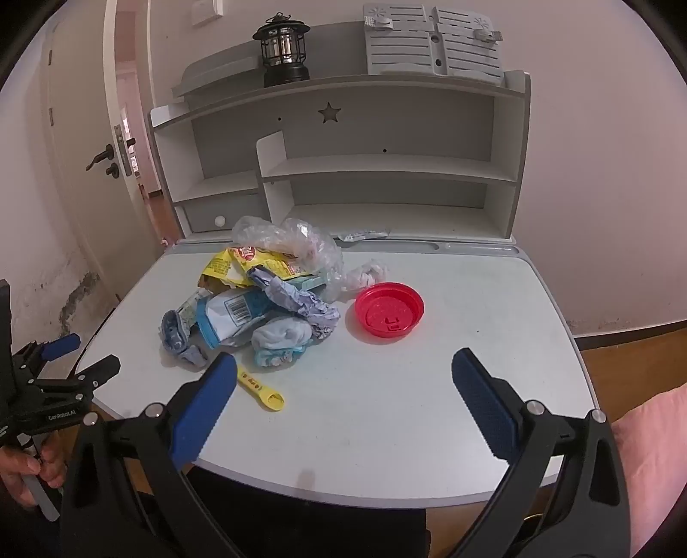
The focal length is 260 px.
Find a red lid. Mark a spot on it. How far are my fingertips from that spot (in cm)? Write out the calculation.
Where the fingertips would meet: pixel (348, 354), depth ≈ 12.9 cm
Red lid: pixel (388, 313), depth ≈ 33.5 cm
Ahead = object depth − fingertip depth = 33.5 − 12.9 = 20.6 cm
Right of the fingertips ≈ 5.4 cm
Down from the fingertips ≈ 0.5 cm
Distance = √(ahead² + right² + down²) = √(20.6² + 5.4² + 0.5²) = 21.3 cm
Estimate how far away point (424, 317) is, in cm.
33.4
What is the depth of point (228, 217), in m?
0.553
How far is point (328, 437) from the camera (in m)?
0.222
